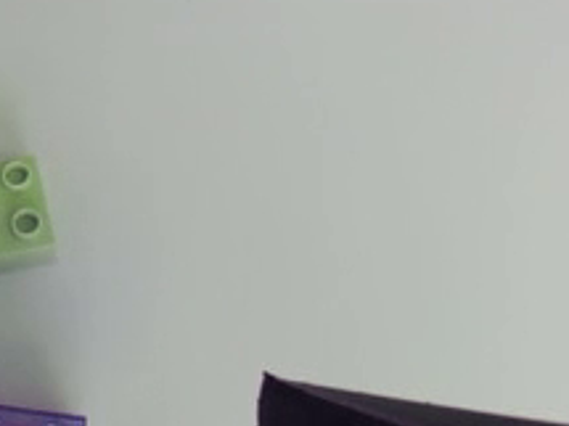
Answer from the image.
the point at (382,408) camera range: 9 centimetres
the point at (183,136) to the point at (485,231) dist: 14 centimetres
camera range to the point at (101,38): 22 centimetres
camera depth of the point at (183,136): 22 centimetres
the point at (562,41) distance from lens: 34 centimetres
